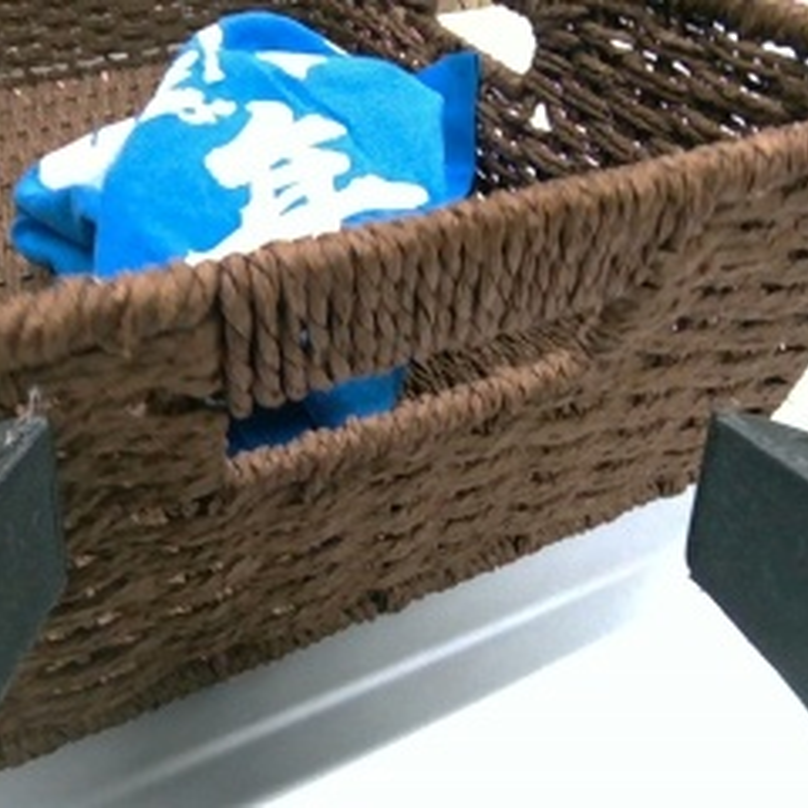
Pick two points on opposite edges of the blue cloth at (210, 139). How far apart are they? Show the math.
Actual span ≈ 18.4 cm
Endpoints: (17, 185), (476, 78)
Span in the image = sqrt((476 - 17)^2 + (185 - 78)^2) = 471 px
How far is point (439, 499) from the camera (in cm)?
16.2
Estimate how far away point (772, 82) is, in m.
0.19
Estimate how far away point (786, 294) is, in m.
0.16
